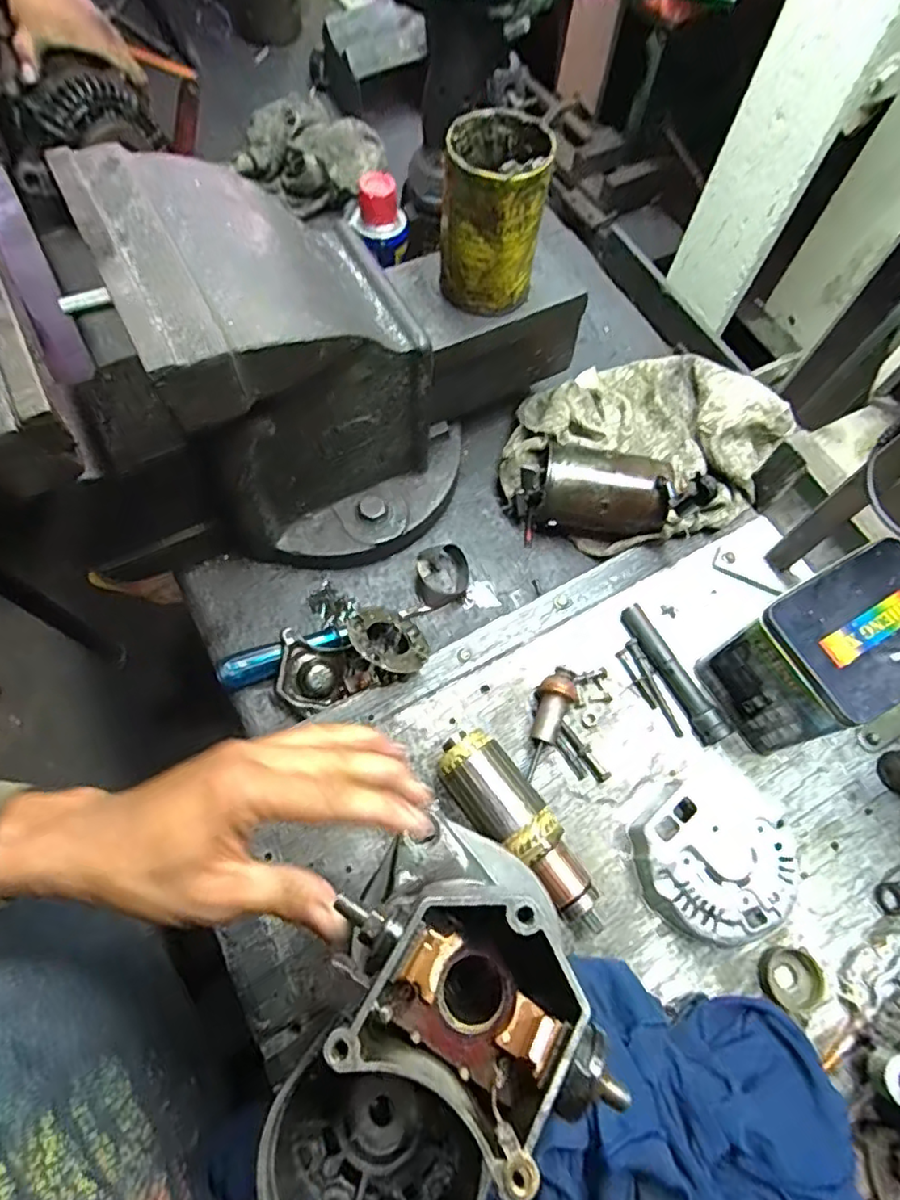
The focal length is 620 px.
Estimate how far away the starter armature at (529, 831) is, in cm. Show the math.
Opposite edges: (447, 740), (599, 931)
Real span ≈ 17.6 cm
Apparent span = √((599 - 447)² + (931 - 740)²) = 244 px
Distance = focal length × real span / apparent span = 620 × 17.6 / 244 = 44.7 cm
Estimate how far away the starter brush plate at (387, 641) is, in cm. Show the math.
Opposite edges: (350, 643), (427, 643)
Real span ≈ 6.4 cm
Apparent span = 427 - 350 = 77 px
Distance = focal length × real span / apparent span = 620 × 6.4 / 77 = 51.5 cm
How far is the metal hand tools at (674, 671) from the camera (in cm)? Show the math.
Opposite edges: (629, 607), (719, 742)
Real span ≈ 13.4 cm
Apparent span = √((719 - 629)² + (742 - 607)²) = 162 px
Distance = focal length × real span / apparent span = 620 × 13.4 / 162 = 51.3 cm
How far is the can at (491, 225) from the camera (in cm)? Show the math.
Opposite edges: (508, 109), (472, 314)
Real span ≈ 15.9 cm
Apparent span = √((508 - 472)² + (314 - 109)²) = 208 px
Distance = focal length × real span / apparent span = 620 × 15.9 / 208 = 47.4 cm
